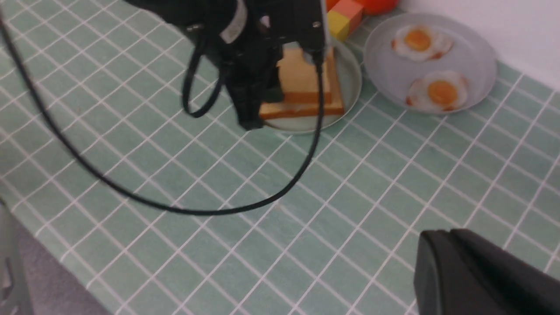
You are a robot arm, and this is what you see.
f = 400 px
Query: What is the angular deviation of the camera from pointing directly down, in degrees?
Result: 29°
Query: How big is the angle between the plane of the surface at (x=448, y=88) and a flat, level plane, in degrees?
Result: 2°
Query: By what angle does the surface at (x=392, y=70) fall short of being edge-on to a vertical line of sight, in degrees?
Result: 89°
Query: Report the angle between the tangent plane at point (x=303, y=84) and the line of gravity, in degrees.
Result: 87°
